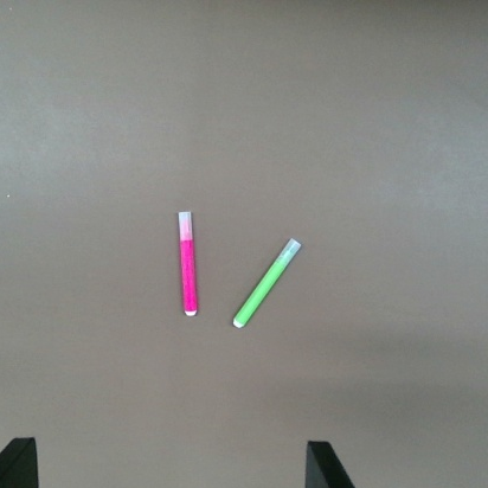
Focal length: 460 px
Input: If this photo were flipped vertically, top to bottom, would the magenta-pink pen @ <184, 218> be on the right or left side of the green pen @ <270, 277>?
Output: Left
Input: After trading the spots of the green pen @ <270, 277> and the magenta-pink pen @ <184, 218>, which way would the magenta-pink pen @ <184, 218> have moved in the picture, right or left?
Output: Right
